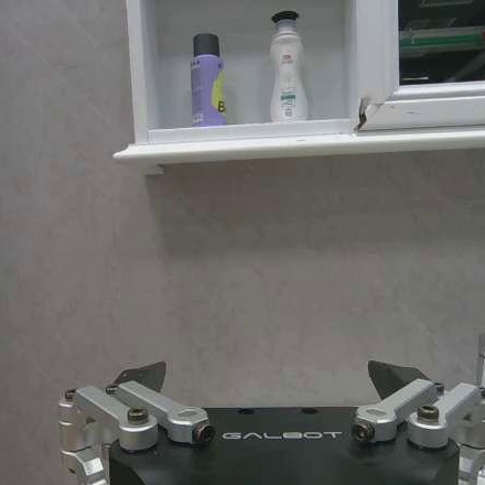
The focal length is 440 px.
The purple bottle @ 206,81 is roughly four centimetres across.
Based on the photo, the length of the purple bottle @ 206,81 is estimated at twelve centimetres.
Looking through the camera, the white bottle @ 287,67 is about fifty-six centimetres away.
